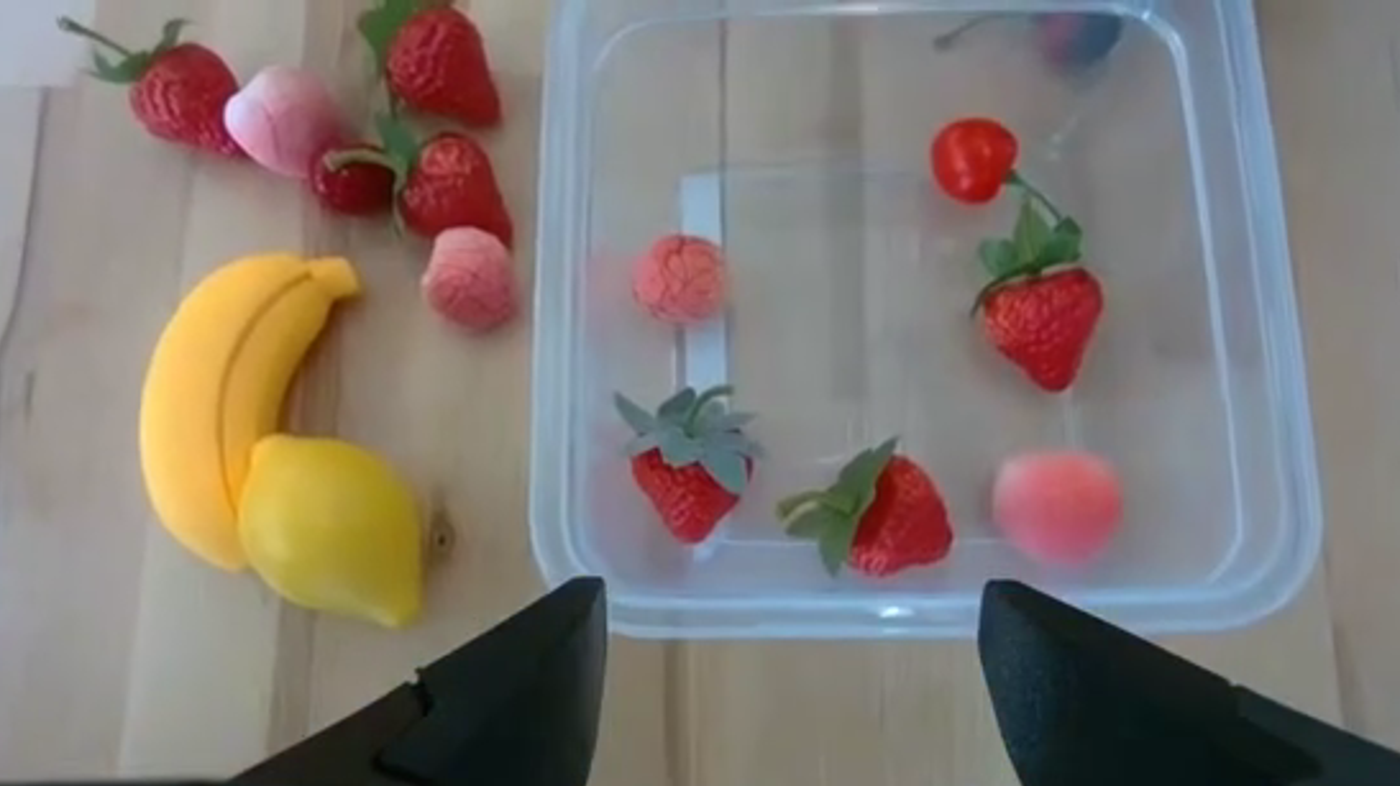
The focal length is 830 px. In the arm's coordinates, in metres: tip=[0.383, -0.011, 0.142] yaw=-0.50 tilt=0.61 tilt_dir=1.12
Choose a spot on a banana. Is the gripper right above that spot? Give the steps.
Banana: pixel (249, 318)
Going straight down, the gripper lands at: (774, 656)
Gap right in the image ≈ -0.149 m
Gap up in the image ≈ 0.093 m
Image right, in the arm's axes = (cos(yaw), sin(yaw)) = (cos(-0.50), sin(-0.50)) = (0.878, -0.479)
Image up, in the arm's axes = (-sin(yaw), cos(yaw)) = (0.479, 0.878)
Move = gap right · image right + gap up · image up = -0.149 · (0.878, -0.479) + 0.093 · (0.479, 0.878) = (-0.086, 0.153) m
Goal = tip + move = (0.383, -0.011) + (-0.086, 0.153) = (0.297, 0.142) m
Length of the move = √((-0.086)² + 0.153²) = 0.176 m
Lined up (within 0.02 m)? 0.176 ≥ 0.02, so no
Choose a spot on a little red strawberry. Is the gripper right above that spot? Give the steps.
Little red strawberry: pixel (694, 451)
Going straight down, the gripper lands at: (774, 656)
Gap right in the image ≈ -0.022 m
Gap up in the image ≈ 0.052 m
Image right, in the arm's axes = (cos(yaw), sin(yaw)) = (cos(-0.50), sin(-0.50)) = (0.878, -0.479)
Image up, in the arm's axes = (-sin(yaw), cos(yaw)) = (0.479, 0.878)
Move = gap right · image right + gap up · image up = -0.022 · (0.878, -0.479) + 0.052 · (0.479, 0.878) = (0.006, 0.056) m
Goal = tip + move = (0.383, -0.011) + (0.006, 0.056) = (0.389, 0.045) m
Length of the move = √(0.006² + 0.056²) = 0.056 m
Lined up (within 0.02 m)? 0.056 ≥ 0.02, so no
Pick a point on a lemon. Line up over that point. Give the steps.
Lemon: pixel (331, 528)
Going straight down, the gripper lands at: (774, 656)
Gap right in the image ≈ -0.116 m
Gap up in the image ≈ 0.031 m
Image right, in the arm's axes = (cos(yaw), sin(yaw)) = (cos(-0.50), sin(-0.50)) = (0.878, -0.479)
Image up, in the arm's axes = (-sin(yaw), cos(yaw)) = (0.479, 0.878)
Move = gap right · image right + gap up · image up = -0.116 · (0.878, -0.479) + 0.031 · (0.479, 0.878) = (-0.087, 0.083) m
Goal = tip + move = (0.383, -0.011) + (-0.087, 0.083) = (0.296, 0.072) m
Length of the move = √((-0.087)² + 0.083²) = 0.120 m
Lined up to begin with (within 0.02 m)? 0.120 ≥ 0.02, so no
